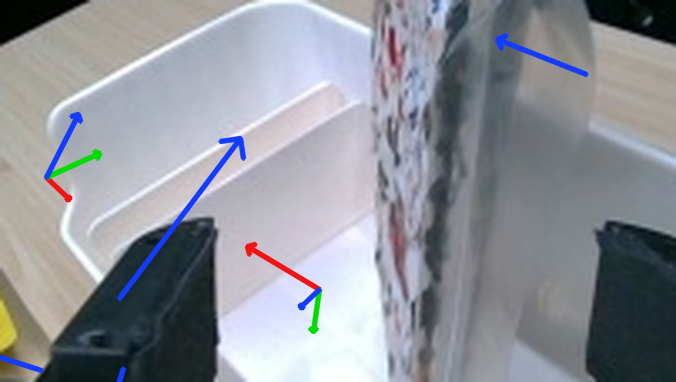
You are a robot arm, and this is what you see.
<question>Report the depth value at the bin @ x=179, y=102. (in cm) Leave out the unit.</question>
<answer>32.8</answer>
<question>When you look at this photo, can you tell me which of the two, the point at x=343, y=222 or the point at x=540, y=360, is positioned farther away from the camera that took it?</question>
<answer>point at x=343, y=222</answer>
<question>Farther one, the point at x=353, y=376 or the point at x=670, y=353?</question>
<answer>point at x=353, y=376</answer>
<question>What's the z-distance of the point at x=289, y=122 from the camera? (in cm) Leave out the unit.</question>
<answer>32.2</answer>
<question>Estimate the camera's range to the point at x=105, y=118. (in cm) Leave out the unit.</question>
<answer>31.0</answer>
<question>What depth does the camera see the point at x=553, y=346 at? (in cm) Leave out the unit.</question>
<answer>27.4</answer>
